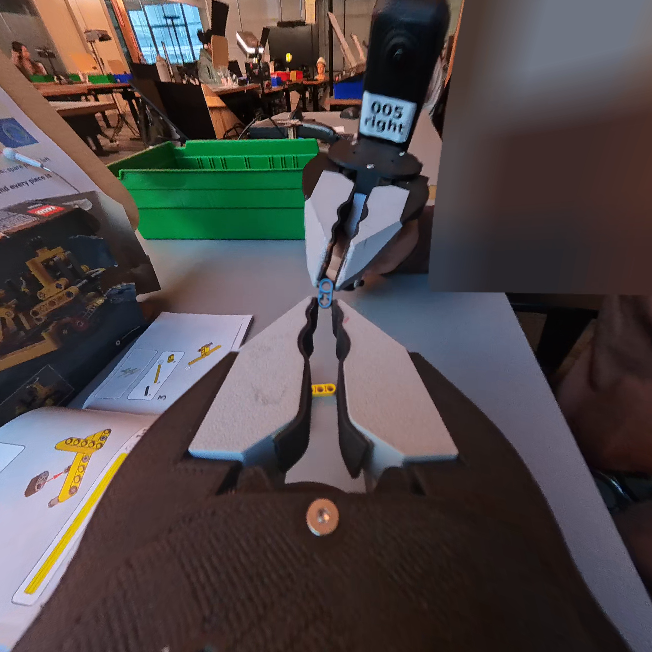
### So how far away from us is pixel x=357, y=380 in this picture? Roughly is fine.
approximately 8 cm

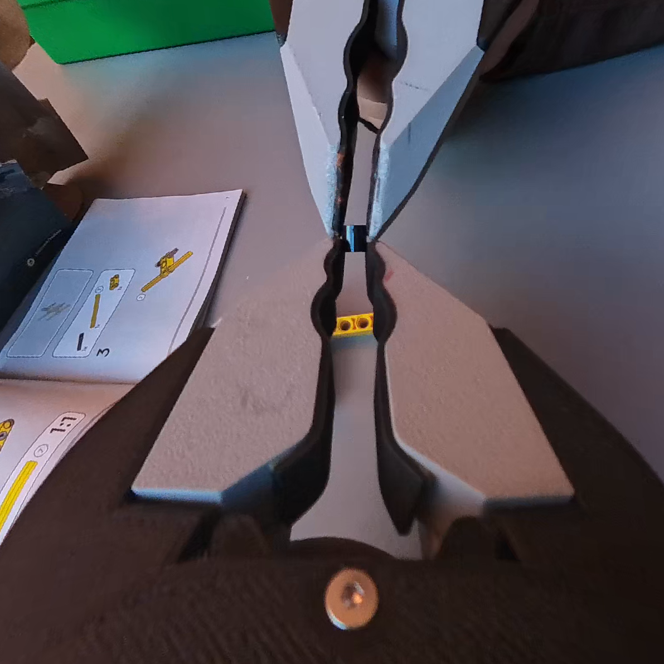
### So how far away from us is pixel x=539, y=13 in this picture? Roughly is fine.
approximately 23 cm

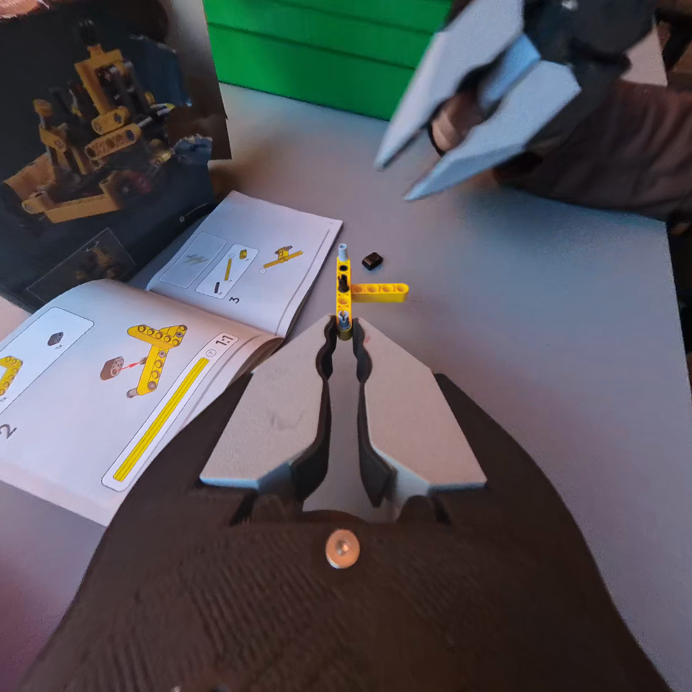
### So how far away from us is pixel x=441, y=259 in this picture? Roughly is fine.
approximately 24 cm

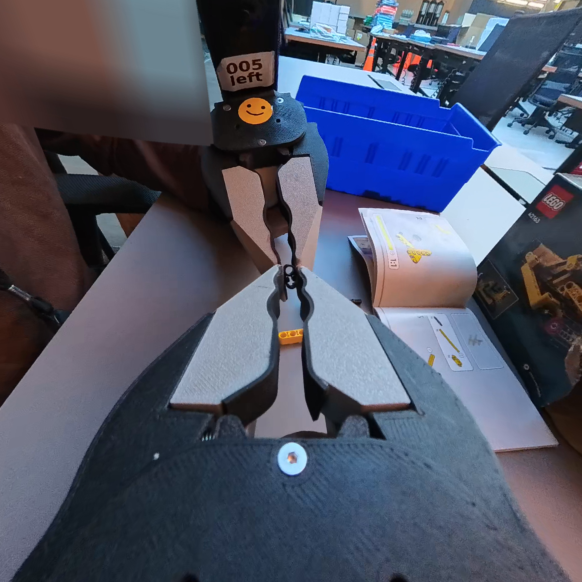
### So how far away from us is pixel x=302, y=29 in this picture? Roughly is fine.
approximately 248 cm

